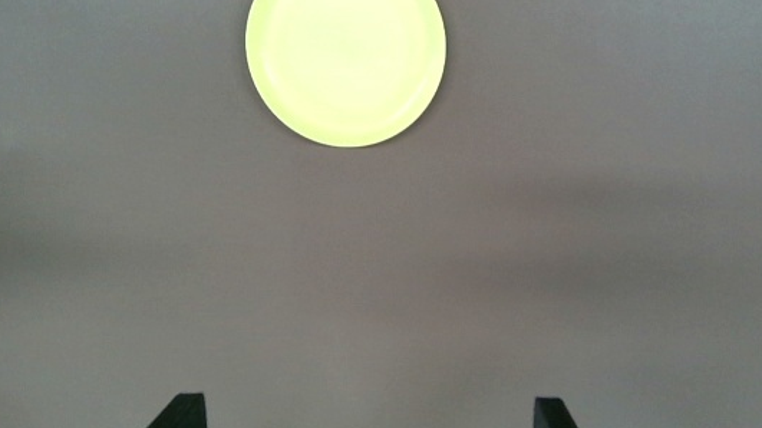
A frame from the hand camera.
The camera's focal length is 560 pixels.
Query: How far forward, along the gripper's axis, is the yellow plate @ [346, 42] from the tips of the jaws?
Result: The yellow plate @ [346, 42]: 38.5 cm.
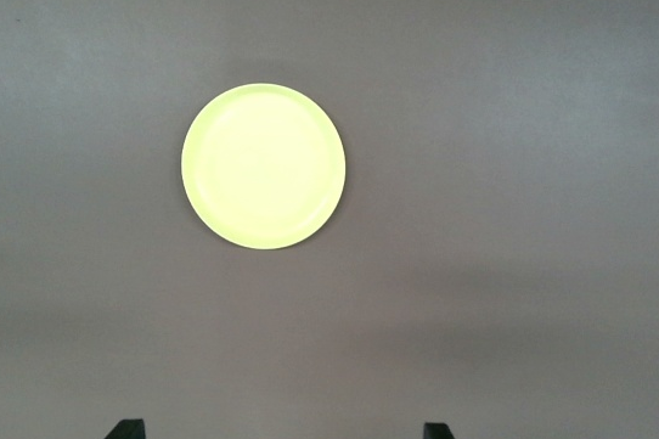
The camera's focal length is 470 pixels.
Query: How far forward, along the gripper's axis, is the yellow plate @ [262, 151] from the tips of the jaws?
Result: The yellow plate @ [262, 151]: 39.8 cm.
